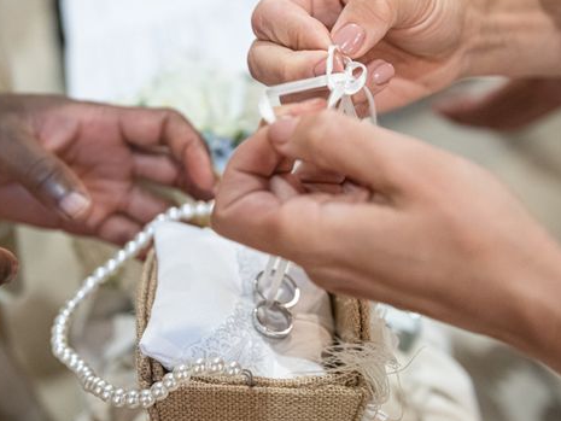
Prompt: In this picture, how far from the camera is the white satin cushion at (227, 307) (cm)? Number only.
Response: 56.4

